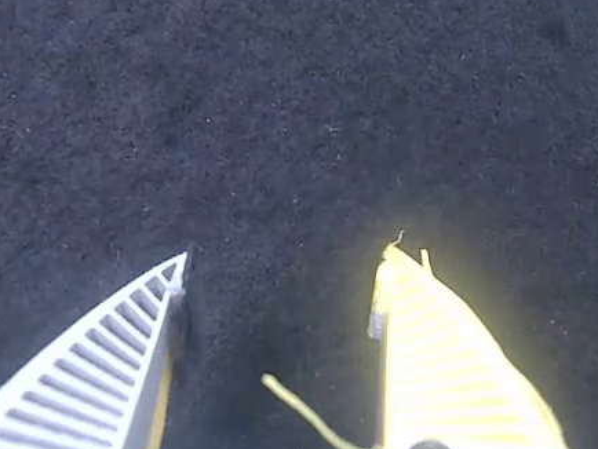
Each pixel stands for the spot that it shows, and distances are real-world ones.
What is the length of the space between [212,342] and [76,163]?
6.2 centimetres

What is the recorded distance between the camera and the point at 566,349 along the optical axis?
192mm

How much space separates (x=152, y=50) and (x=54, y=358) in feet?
0.383

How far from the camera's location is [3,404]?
0.090 meters

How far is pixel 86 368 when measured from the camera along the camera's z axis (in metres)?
0.098

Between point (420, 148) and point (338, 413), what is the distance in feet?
0.284

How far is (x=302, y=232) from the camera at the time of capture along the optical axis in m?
0.181

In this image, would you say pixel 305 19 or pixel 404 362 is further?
pixel 305 19

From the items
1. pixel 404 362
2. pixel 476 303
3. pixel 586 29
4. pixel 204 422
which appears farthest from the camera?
pixel 586 29

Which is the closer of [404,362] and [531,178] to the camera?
[404,362]

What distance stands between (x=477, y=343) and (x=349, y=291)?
2.89 inches

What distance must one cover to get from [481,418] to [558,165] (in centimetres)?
14.4

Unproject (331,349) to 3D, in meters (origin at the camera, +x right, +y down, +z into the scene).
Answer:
(0.009, 0.034, 0.173)

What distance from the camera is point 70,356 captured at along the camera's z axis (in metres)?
0.100

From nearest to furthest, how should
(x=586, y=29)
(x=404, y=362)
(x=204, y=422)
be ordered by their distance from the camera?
(x=404, y=362) < (x=204, y=422) < (x=586, y=29)

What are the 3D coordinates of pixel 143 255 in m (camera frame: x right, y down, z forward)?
(-0.041, 0.008, 0.166)

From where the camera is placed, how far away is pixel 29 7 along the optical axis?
0.598 feet

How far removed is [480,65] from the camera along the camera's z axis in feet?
0.724

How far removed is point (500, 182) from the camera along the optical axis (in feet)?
0.676

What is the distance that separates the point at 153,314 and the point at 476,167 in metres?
0.129

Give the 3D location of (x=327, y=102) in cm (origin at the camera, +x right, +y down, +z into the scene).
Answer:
(0.9, -3.9, 19.9)

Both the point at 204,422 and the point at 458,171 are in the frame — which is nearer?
the point at 204,422

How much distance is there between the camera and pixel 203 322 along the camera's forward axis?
16.5 centimetres
